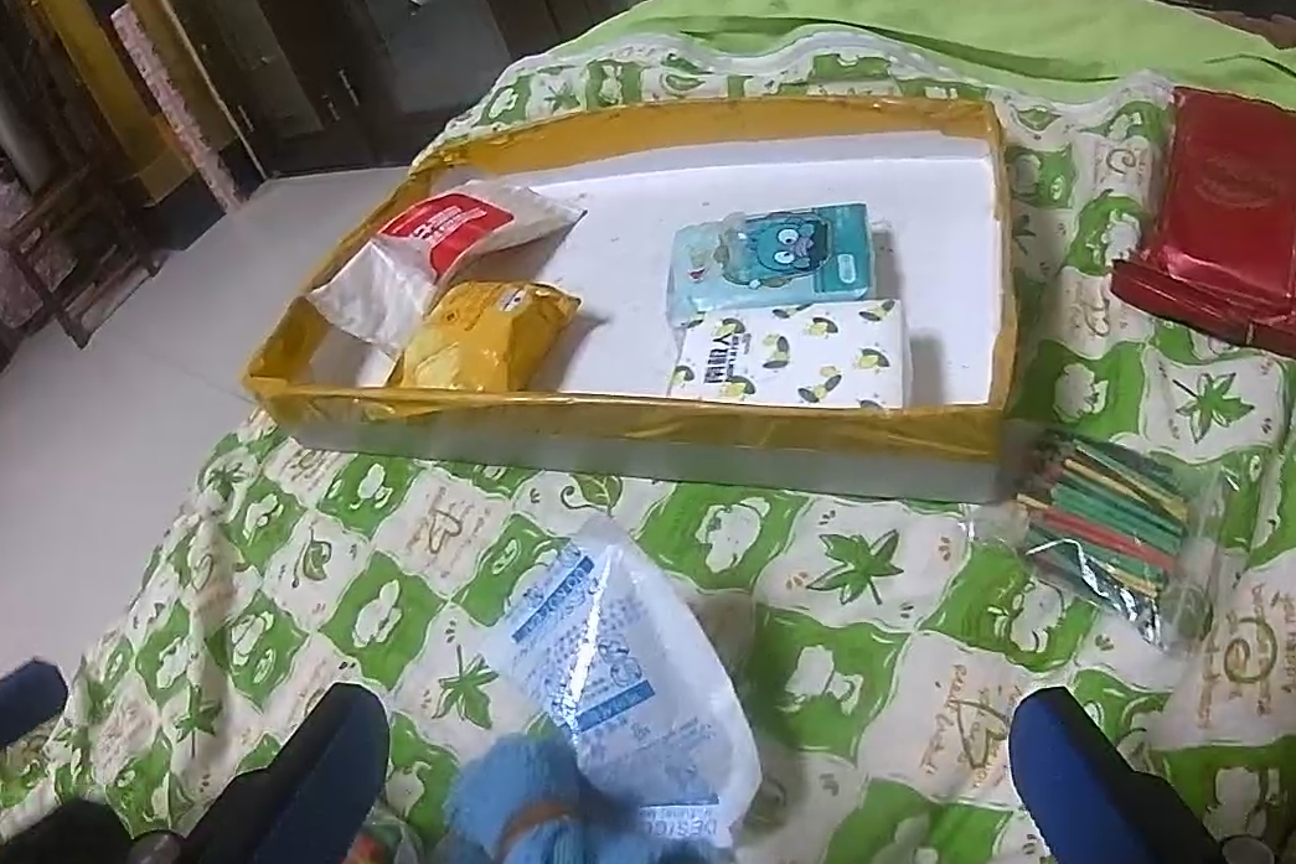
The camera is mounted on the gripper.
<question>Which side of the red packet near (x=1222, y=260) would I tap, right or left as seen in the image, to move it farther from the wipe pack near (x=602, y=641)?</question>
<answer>left</answer>
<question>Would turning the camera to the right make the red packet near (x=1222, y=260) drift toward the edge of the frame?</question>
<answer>no</answer>
